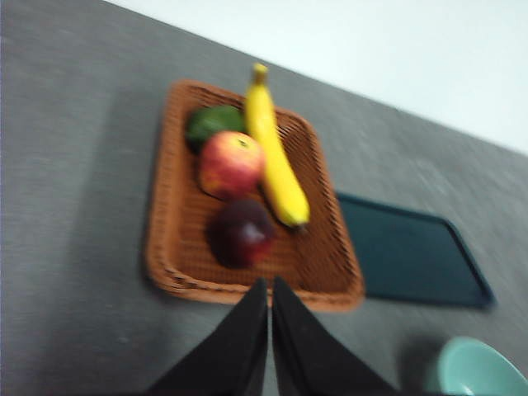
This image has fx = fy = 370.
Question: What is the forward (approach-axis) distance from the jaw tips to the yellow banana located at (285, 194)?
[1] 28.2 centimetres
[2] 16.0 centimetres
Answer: [1] 28.2 centimetres

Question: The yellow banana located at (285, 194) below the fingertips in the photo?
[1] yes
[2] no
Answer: [2] no

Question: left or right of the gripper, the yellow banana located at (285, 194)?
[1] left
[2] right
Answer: [2] right

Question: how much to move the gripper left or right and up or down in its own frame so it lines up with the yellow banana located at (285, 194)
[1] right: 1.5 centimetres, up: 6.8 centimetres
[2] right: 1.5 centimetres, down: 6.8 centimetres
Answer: [2] right: 1.5 centimetres, down: 6.8 centimetres

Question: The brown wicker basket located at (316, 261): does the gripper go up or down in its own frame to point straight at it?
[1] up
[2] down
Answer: [2] down

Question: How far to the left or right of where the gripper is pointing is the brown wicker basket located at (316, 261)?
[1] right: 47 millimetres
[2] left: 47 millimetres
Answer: [1] right: 47 millimetres

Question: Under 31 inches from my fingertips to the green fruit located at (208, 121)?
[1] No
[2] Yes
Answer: [2] Yes

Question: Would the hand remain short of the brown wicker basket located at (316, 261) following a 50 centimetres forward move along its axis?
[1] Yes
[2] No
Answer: [2] No

